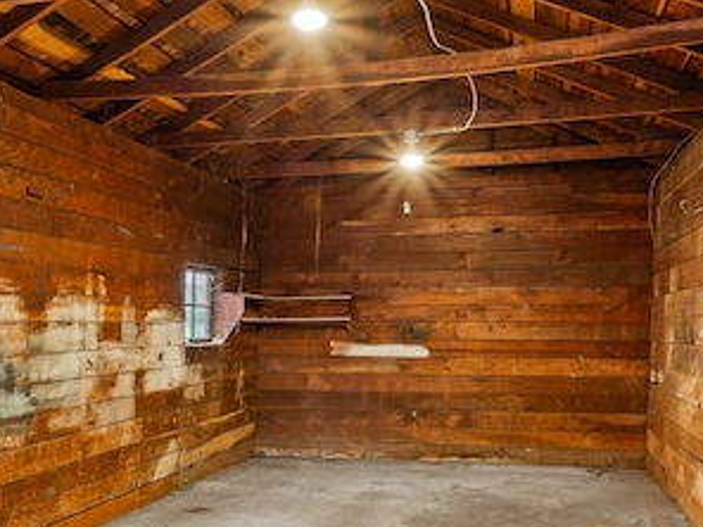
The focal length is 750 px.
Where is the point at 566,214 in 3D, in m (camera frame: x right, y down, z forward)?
(1.85, -0.40, 6.61)

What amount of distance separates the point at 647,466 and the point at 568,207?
2.27 metres

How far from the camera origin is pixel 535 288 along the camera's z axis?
6593 mm

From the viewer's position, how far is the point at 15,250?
3.78 m

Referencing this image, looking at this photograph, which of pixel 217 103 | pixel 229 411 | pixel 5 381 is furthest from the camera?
pixel 229 411

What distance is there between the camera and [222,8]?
4046 mm

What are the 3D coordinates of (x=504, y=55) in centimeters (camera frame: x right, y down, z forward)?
(73, -99, 373)

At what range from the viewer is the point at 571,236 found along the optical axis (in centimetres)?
660

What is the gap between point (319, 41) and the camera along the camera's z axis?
4.53m

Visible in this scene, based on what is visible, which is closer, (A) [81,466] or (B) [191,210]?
(A) [81,466]

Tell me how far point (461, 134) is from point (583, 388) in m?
2.41

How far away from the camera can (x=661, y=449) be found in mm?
5693

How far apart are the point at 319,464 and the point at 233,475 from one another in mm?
905

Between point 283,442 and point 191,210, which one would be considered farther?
point 283,442

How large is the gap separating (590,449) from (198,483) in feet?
10.9

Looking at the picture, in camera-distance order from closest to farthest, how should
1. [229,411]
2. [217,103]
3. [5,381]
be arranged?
[5,381] < [217,103] < [229,411]

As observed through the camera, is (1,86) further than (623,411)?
No

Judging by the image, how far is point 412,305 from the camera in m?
6.81

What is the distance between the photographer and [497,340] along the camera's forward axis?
6625 millimetres

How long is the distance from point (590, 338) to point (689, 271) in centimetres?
157

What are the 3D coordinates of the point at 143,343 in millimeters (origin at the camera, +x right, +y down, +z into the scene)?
(-1411, 546, 4977)

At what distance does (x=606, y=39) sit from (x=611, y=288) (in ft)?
10.9

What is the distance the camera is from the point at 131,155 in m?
4.96
